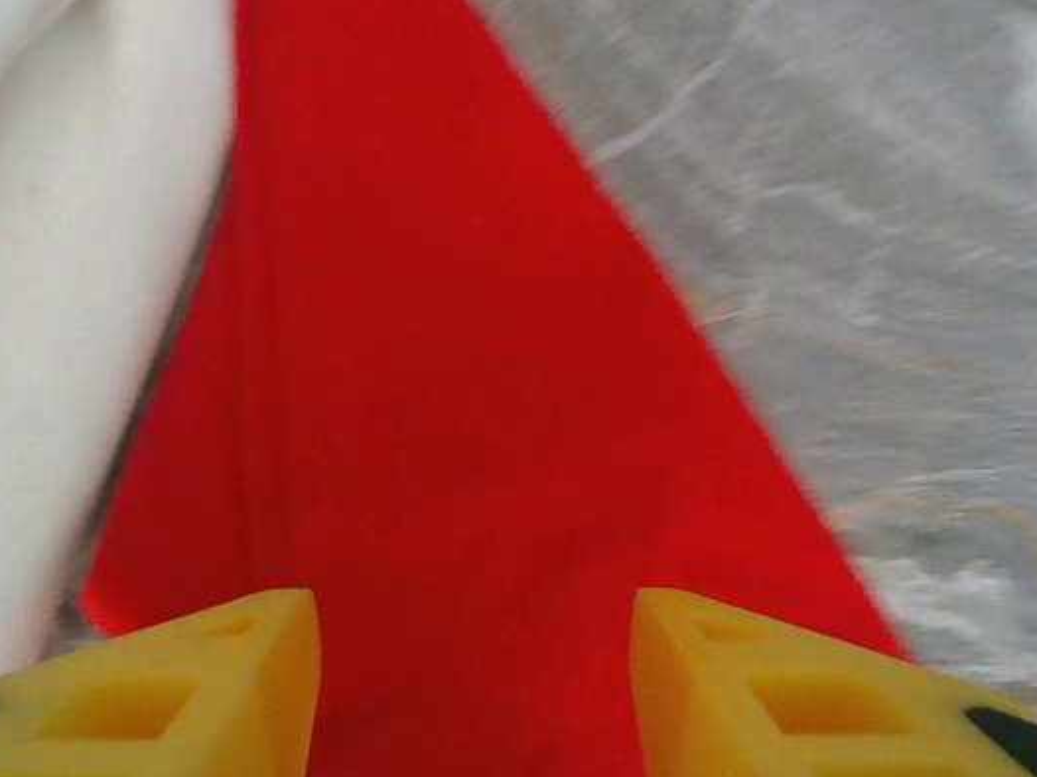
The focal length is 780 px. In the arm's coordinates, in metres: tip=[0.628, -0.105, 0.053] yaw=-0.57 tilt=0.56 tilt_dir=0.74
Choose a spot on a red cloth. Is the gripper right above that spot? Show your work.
Red cloth: pixel (446, 409)
Where the gripper would land: (451, 593)
Error right in the picture ≈ -0.001 m
Error up in the picture ≈ 0.026 m
Picture right, in the arm's axes = (cos(yaw), sin(yaw)) = (cos(-0.57), sin(-0.57)) = (0.842, -0.540)
Picture up, in the arm's axes = (-sin(yaw), cos(yaw)) = (0.540, 0.842)
Move = error right * picture right + error up * picture up = -0.001 * (0.842, -0.540) + 0.026 * (0.540, 0.842) = (0.013, 0.022) m
New position = tip + move = (0.628, -0.105) + (0.013, 0.022) = (0.641, -0.083) m
Length of the move = sqrt(0.013^2 + 0.022^2) = 0.026 m
Lined up (within 0.02 m)? 0.026 >= 0.02, so no
